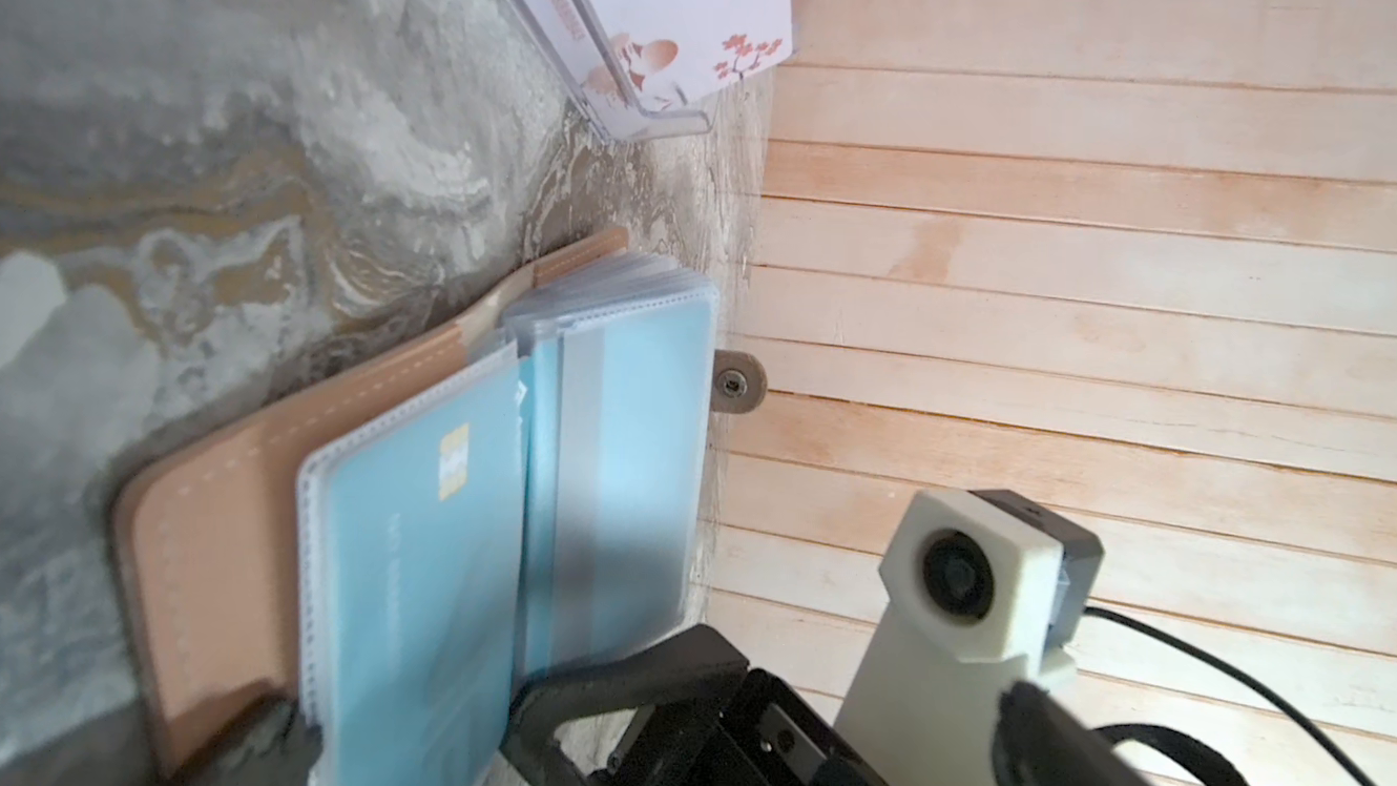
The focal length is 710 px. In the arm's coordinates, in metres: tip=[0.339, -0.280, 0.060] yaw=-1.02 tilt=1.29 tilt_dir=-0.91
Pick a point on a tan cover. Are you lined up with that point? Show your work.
Tan cover: pixel (211, 510)
Spot straight below the gripper: (364, 664)
Gap right in the picture ≈ -0.014 m
Gap up in the picture ≈ 0.034 m
Picture right, in the arm's axes = (cos(yaw), sin(yaw)) = (cos(-1.02), sin(-1.02)) = (0.523, -0.852)
Picture up, in the arm's axes = (-sin(yaw), cos(yaw)) = (0.852, 0.523)
Move = gap right * picture right + gap up * picture up = -0.014 * (0.523, -0.852) + 0.034 * (0.852, 0.523) = (0.022, 0.030) m
Goal = tip + move = (0.339, -0.280) + (0.022, 0.030) = (0.361, -0.250) m
Distance to move = sqrt(0.022^2 + 0.030^2) = 0.037 m
Lined up (within 0.02 m)? 0.037 >= 0.02, so no
